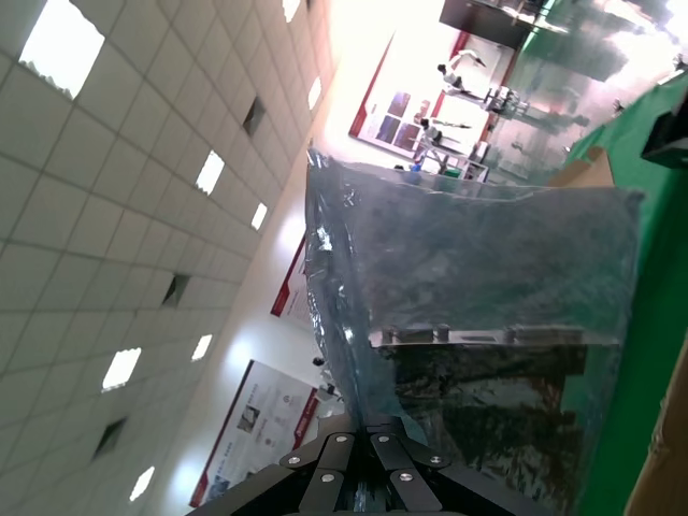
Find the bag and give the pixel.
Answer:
[461,247]

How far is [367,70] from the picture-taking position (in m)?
8.48

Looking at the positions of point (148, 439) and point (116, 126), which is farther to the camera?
point (148, 439)

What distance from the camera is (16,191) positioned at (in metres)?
3.07

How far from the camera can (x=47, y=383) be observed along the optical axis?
4.17 m

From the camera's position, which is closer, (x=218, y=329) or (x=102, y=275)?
(x=102, y=275)

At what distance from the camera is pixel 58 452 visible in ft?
15.68

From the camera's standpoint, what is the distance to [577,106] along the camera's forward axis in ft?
13.06

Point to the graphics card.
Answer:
(495, 399)

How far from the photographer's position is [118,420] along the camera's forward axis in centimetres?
580.6

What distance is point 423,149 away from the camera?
798.0cm

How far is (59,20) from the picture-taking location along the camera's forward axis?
2.89 metres

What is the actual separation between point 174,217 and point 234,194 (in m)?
1.53

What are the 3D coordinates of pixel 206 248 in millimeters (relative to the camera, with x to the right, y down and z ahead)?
(-2039, -110, 6403)

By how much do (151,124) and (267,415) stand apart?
585.2 cm

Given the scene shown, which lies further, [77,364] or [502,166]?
[502,166]

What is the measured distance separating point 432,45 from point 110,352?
7713mm

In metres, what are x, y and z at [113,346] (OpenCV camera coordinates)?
(-2.729, 1.085, 5.015)

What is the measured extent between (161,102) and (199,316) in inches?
153.06
